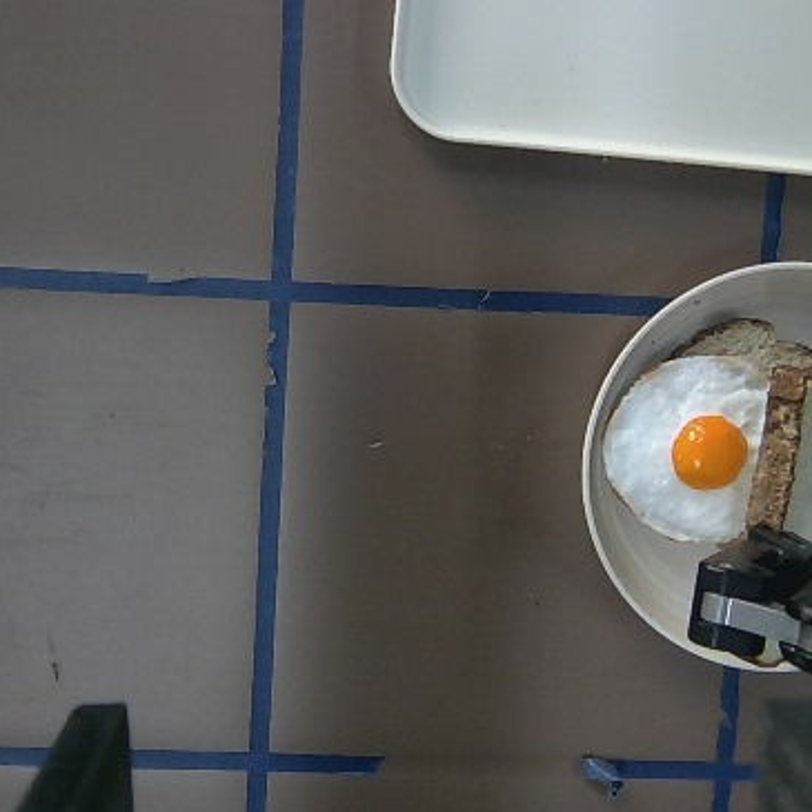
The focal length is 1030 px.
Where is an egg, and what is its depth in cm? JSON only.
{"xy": [684, 434], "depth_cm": 48.6}
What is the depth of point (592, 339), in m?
0.511
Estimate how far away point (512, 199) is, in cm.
50.3
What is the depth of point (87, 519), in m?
0.509
